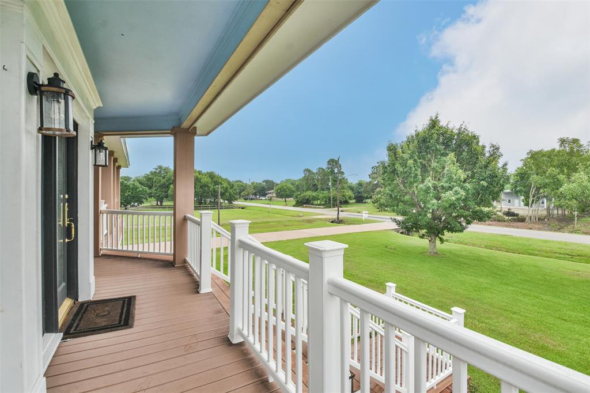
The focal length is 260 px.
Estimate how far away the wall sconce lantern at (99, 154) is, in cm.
366.2
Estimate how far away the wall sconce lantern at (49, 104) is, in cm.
135.5
